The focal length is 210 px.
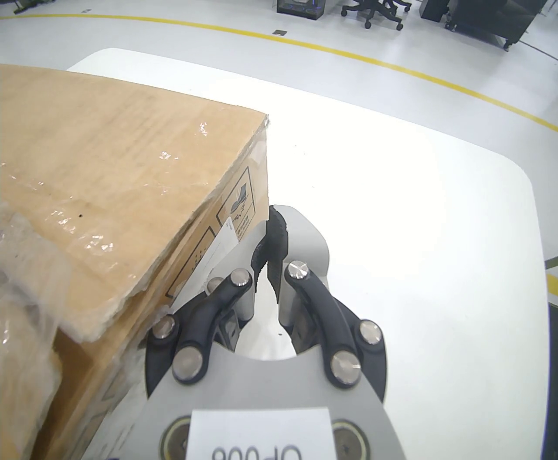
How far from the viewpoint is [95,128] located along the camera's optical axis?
0.373ft

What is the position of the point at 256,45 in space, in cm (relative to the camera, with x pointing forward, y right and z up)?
(171.9, -9.9, 152.0)

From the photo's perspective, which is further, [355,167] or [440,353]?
[355,167]

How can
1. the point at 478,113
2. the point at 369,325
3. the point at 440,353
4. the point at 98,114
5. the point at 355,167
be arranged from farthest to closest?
the point at 478,113, the point at 355,167, the point at 440,353, the point at 98,114, the point at 369,325

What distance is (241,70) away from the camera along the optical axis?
5.034ft

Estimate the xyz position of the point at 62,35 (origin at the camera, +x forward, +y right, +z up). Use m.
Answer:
(2.012, -2.256, 2.077)

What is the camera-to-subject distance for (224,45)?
1727 mm

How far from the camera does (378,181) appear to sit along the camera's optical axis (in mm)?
295

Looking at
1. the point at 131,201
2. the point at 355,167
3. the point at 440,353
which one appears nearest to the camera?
the point at 131,201

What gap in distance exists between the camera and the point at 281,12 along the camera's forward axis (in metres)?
2.063

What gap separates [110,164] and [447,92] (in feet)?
7.109

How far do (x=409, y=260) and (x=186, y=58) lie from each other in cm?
212.2

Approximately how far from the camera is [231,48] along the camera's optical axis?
1706mm

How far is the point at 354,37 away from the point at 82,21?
3.067 m

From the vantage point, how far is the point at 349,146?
32.8cm

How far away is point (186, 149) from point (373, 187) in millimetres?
265

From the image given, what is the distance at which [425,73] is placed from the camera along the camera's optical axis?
1539mm

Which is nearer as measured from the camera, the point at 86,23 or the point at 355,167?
the point at 355,167

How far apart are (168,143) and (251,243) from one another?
0.219ft

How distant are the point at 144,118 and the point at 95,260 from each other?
3.28 inches

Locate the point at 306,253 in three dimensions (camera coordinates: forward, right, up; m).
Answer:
(0.094, 0.016, -0.014)

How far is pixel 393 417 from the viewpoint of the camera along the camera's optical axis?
17.3cm

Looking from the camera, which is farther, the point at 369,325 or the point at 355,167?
the point at 355,167
